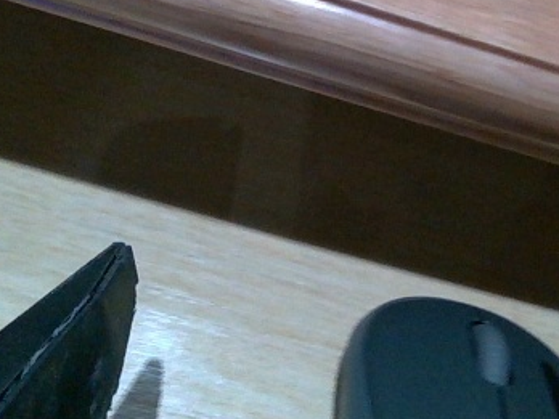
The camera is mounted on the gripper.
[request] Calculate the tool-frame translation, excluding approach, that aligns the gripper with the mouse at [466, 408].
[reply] right by 18 mm / down by 45 mm
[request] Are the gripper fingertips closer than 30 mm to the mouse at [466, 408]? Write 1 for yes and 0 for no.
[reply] 0
